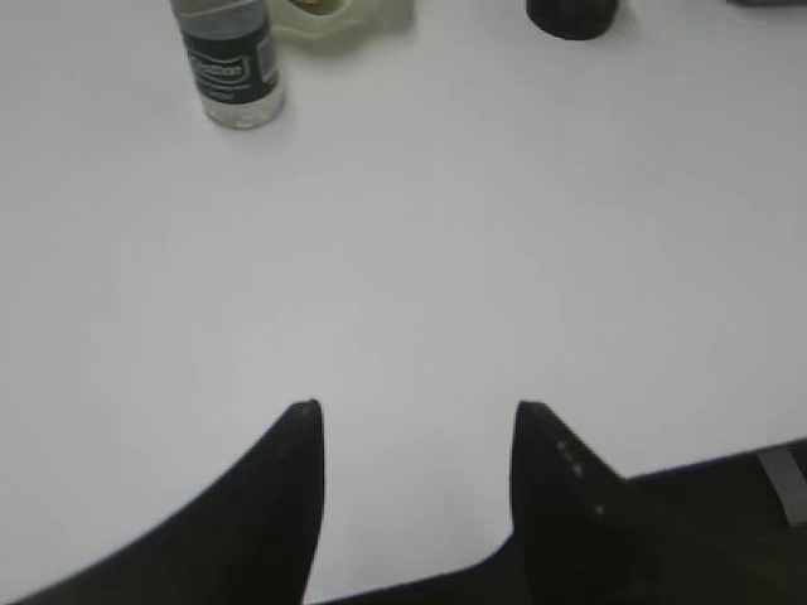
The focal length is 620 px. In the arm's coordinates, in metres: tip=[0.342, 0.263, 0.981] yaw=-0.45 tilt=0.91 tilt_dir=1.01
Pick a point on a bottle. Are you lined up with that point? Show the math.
Bottle: pixel (225, 32)
Spot straight below the gripper: (346, 577)
Offset right in the image ≈ -0.101 m
Offset up in the image ≈ 0.300 m
Image right, in the arm's axes = (cos(yaw), sin(yaw)) = (cos(-0.45), sin(-0.45)) = (0.900, -0.435)
Image up, in the arm's axes = (-sin(yaw), cos(yaw)) = (0.435, 0.900)
Move = offset right * image right + offset up * image up = -0.101 * (0.900, -0.435) + 0.300 * (0.435, 0.900) = (0.040, 0.314) m
New position = tip + move = (0.342, 0.263) + (0.040, 0.314) = (0.382, 0.577) m
Length of the move = sqrt(0.040^2 + 0.314^2) = 0.317 m
Lined up (within 0.02 m)? 0.317 >= 0.02, so no
